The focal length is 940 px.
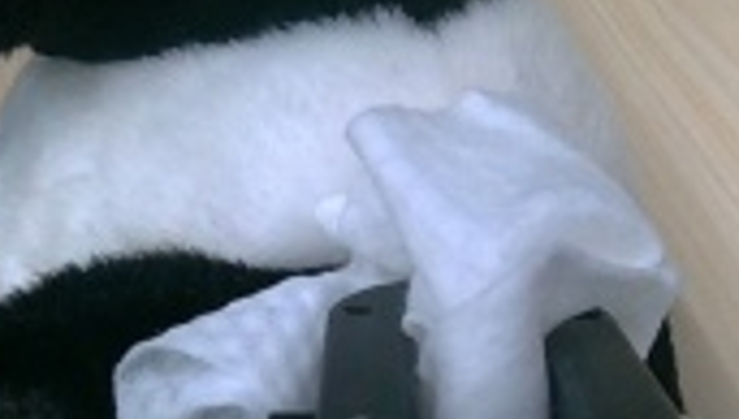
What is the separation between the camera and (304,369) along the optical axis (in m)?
0.098

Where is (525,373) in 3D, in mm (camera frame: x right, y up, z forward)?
(15, -15, 87)

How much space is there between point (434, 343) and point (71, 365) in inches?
2.07

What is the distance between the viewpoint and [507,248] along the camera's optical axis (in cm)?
9.0

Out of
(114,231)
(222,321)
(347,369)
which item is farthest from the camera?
(114,231)

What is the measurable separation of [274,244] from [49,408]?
35 millimetres

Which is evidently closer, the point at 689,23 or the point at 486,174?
the point at 486,174

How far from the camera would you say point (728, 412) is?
0.207 meters

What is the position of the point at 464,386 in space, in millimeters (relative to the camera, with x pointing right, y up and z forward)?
(9, -16, 86)

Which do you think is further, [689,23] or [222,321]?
[689,23]

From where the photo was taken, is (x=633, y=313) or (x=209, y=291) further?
(x=209, y=291)

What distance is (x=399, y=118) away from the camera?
11.3 centimetres

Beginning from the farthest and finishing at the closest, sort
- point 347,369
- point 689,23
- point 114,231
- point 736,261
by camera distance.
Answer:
point 689,23 → point 736,261 → point 114,231 → point 347,369

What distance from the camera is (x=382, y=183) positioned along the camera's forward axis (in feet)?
0.340

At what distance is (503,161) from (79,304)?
55 mm

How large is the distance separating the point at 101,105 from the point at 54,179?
1.3 centimetres

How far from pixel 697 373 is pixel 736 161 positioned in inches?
2.38

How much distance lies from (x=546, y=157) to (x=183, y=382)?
0.047 meters

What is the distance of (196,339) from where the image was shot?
10.3cm

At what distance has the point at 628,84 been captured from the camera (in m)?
0.261

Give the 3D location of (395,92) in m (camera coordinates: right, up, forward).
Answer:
(0.003, 0.015, 0.125)

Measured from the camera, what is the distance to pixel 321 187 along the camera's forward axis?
11.8cm

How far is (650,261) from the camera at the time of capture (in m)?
0.096
